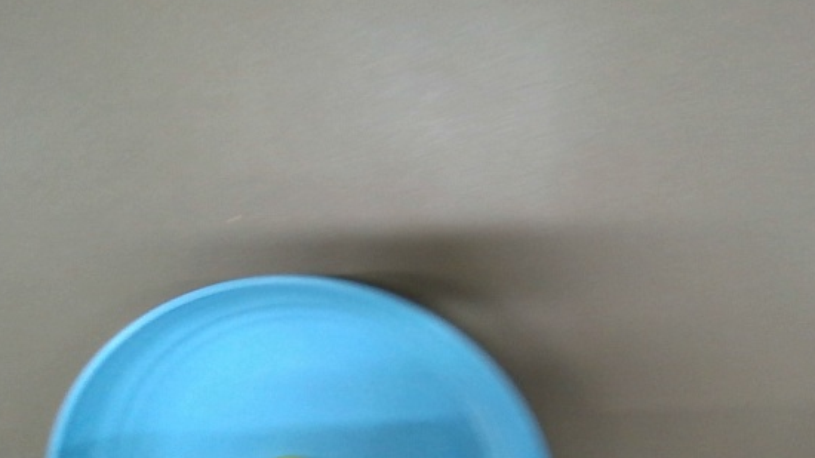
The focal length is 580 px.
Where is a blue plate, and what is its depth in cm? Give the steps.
Position in the image: (246, 374)
Edge pixels: (49, 450), (534, 423)
Size in the image = √((534 - 49)² + (450 - 423)²) = 486 px
Physical size ≈ 18.3 cm
Depth = focal length · physical size / size in the image = 580 · 18.3 / 486 = 21.8 cm
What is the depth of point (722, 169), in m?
0.213
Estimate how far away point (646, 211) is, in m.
0.217
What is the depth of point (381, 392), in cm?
22.8
